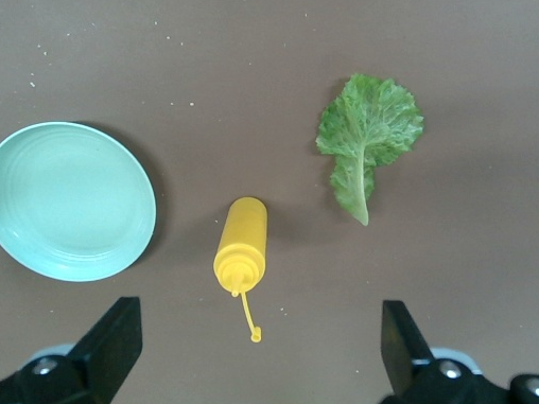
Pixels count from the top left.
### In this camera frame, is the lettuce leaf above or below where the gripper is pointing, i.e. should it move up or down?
Up.

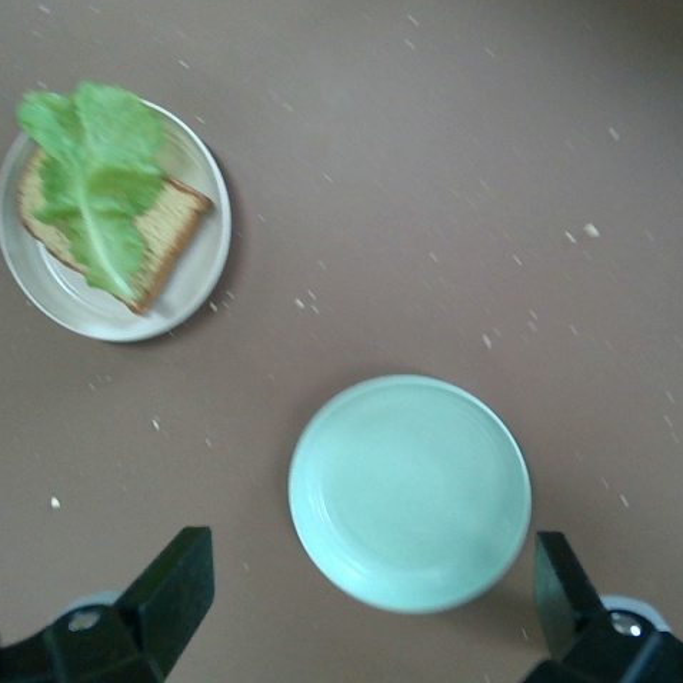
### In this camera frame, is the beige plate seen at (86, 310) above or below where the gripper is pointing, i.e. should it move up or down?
Up.

